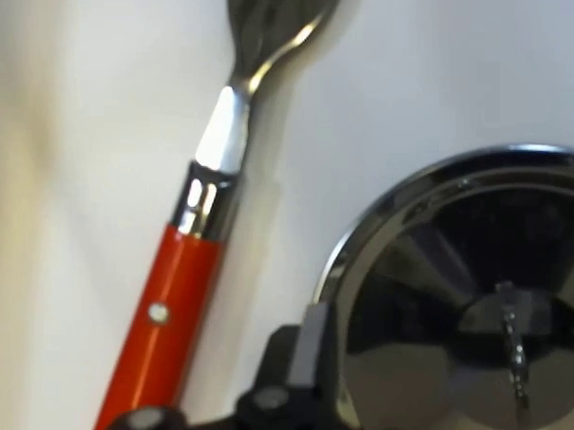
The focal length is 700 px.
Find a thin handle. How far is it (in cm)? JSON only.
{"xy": [146, 381], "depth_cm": 16.2}
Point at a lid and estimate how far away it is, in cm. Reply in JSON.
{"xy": [526, 290], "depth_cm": 16.3}
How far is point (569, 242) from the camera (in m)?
0.159
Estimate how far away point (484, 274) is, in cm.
16.2
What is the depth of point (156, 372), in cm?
16.2
